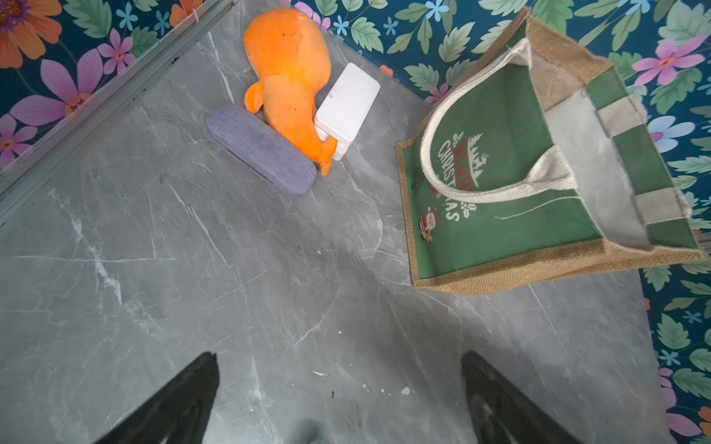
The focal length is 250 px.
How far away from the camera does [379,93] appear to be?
502 mm

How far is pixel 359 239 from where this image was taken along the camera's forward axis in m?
0.39

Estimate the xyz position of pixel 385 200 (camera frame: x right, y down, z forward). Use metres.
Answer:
(0.070, -0.036, 0.427)

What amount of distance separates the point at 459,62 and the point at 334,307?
50.1 centimetres

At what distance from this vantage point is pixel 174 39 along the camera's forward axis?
388 mm

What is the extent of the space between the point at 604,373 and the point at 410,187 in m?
0.52

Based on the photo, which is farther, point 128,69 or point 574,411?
point 574,411

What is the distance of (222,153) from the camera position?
1.147 feet

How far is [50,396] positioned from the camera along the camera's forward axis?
0.22 metres

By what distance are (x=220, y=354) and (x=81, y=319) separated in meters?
0.14

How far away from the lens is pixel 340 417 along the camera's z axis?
0.984 ft

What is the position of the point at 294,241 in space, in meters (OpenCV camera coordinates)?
(-0.070, 0.024, 0.348)

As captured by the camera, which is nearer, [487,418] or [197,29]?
[487,418]

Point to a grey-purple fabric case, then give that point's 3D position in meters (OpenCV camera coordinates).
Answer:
[260,150], at (-0.111, -0.090, 0.329)

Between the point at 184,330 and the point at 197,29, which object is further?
the point at 197,29

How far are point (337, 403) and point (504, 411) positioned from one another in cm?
28.3

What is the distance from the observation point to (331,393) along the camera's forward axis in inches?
12.03

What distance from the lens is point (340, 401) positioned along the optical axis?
1.003 feet
